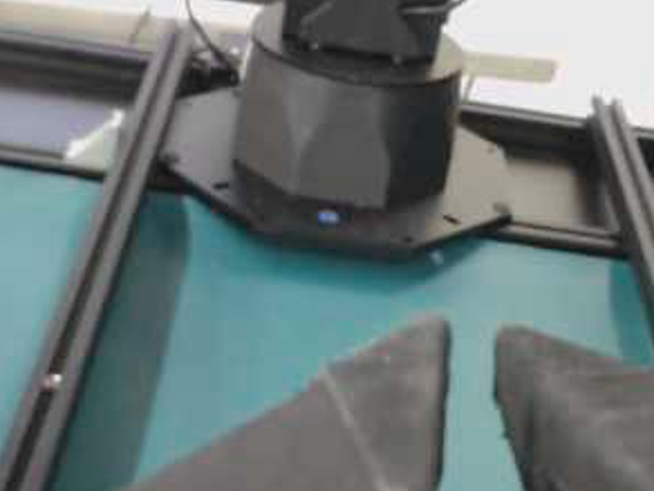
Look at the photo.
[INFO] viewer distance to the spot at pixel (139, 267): 75cm.
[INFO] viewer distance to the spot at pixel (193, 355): 69cm.
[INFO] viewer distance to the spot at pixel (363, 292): 77cm.
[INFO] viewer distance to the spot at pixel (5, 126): 88cm.
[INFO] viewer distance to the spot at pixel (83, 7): 122cm.
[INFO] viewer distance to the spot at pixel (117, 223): 73cm.
